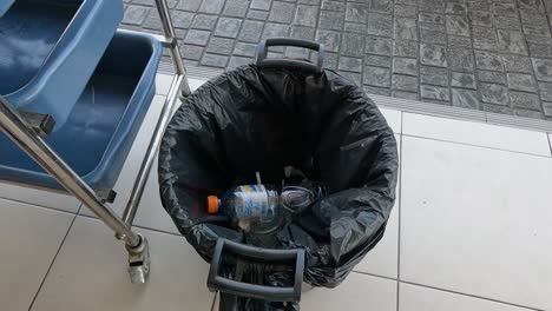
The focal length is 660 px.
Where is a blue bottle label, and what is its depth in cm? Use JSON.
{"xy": [254, 202], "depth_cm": 141.2}
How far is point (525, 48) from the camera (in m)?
1.918
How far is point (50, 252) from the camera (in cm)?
153.0
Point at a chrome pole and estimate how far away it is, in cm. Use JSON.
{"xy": [151, 152], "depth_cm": 150.2}
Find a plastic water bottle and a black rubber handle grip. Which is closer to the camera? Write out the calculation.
Plastic water bottle: pixel (261, 205), depth ≈ 141.7 cm
Black rubber handle grip: pixel (255, 288), depth ≈ 110.7 cm
Comparison: 110.7 < 141.7
Closer to the camera: black rubber handle grip
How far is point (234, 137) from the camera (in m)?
1.451
